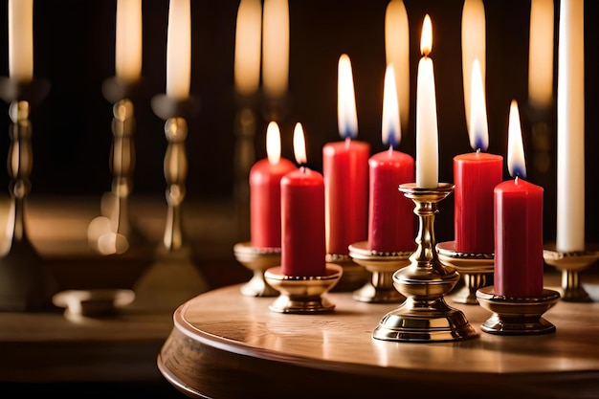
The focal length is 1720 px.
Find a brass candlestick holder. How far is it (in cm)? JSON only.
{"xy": [426, 282], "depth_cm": 121.9}
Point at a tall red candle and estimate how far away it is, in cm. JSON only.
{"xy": [345, 173], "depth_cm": 144.9}
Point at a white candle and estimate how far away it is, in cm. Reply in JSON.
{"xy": [426, 114], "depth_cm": 120.4}
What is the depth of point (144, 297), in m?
1.870
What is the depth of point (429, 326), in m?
1.217
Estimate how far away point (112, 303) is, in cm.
184.4
